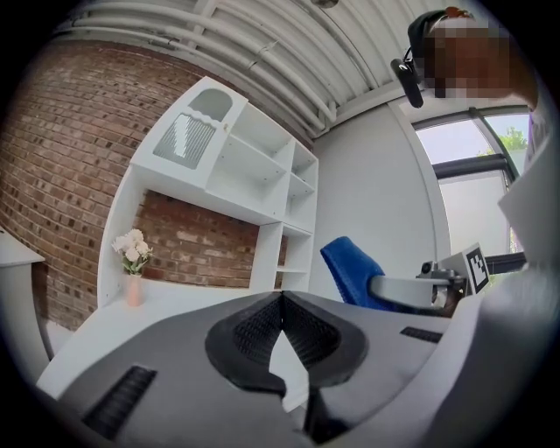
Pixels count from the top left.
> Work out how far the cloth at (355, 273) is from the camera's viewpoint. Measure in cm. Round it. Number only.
13
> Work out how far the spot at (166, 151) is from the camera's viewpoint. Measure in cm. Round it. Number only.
36
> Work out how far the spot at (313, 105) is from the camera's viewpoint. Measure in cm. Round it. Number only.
130
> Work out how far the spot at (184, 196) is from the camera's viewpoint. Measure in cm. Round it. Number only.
54
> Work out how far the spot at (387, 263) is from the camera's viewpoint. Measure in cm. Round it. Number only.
72
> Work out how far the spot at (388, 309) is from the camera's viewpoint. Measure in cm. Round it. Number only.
10
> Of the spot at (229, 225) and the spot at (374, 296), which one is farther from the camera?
spot at (229, 225)
